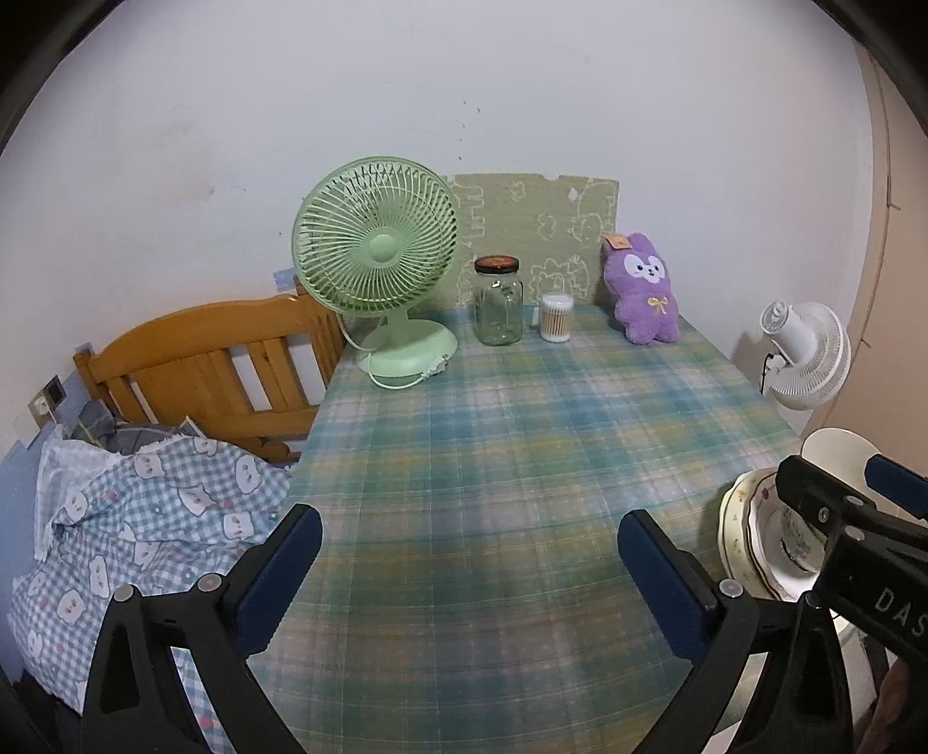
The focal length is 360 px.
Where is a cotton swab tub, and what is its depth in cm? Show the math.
Position in the image: (557, 316)
Edges: (555, 293), (555, 343)
Size in the image = 343 − 293 = 50 px
True size ≈ 8.4 cm
Distance = focal length × true size ÷ size in the image = 360 × 8.4 ÷ 50 = 60.5 cm
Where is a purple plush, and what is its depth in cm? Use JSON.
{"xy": [641, 285], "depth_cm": 55.2}
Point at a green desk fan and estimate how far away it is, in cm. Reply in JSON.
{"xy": [377, 256], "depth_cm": 37.8}
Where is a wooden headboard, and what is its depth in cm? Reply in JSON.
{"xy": [203, 366], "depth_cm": 67.1}
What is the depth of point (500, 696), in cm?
19.6
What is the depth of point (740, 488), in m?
0.27
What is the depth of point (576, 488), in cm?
35.0
